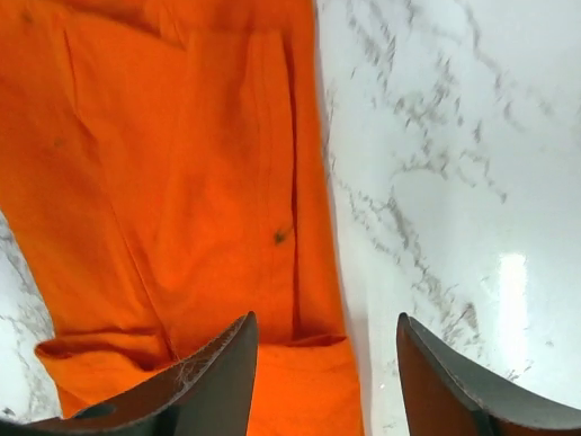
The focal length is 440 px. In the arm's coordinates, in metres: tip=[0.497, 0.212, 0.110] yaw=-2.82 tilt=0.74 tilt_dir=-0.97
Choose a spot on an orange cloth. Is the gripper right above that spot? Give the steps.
Orange cloth: at (146, 132)
Going straight down, the gripper lands at: (369, 277)
Offset right in the picture ≈ -0.120 m
Offset up in the picture ≈ 0.078 m
Picture right, in the arm's axes = (cos(yaw), sin(yaw)) = (cos(-2.82), sin(-2.82)) = (-0.949, -0.316)
Picture up, in the arm's axes = (-sin(yaw), cos(yaw)) = (0.316, -0.949)
Move = offset right × picture right + offset up × picture up = -0.120 × (-0.949, -0.316) + 0.078 × (0.316, -0.949) = (0.139, -0.036) m
New position = tip + move = (0.497, 0.212) + (0.139, -0.036) = (0.636, 0.176) m
Distance to move = √(0.139² + (-0.036)²) = 0.144 m
Lined up (within 0.02 m)? 0.144 ≥ 0.02, so no
